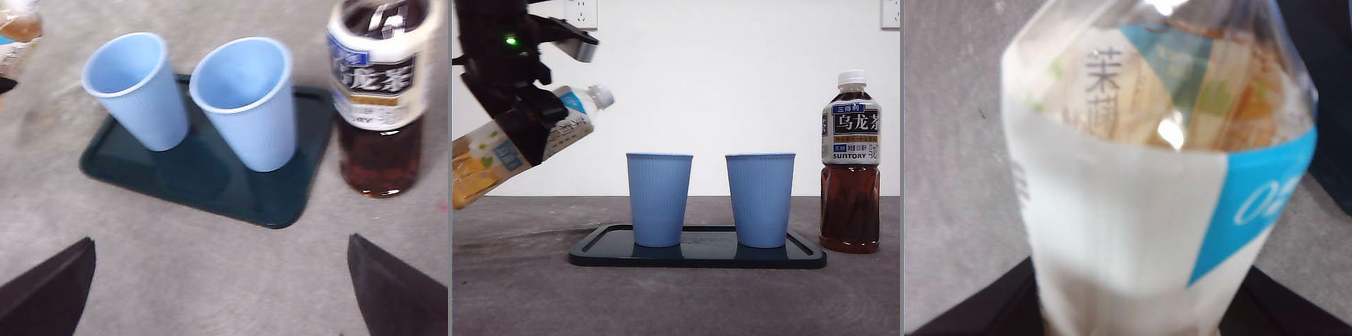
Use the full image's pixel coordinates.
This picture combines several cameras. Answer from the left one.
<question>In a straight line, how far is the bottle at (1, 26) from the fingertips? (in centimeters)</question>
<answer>35.7 cm</answer>
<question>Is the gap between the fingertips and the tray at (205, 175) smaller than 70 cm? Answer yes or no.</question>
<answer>yes</answer>
